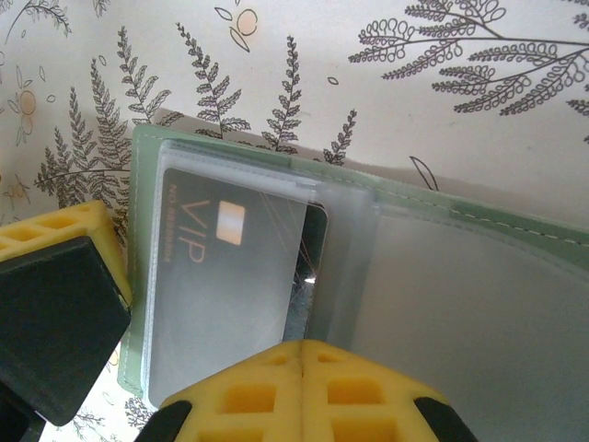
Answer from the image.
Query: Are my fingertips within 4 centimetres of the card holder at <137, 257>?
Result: No
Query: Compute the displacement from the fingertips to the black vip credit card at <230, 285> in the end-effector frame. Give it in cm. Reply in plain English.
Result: 2 centimetres to the left, 1 centimetre up and 2 centimetres forward, relative to the hand.
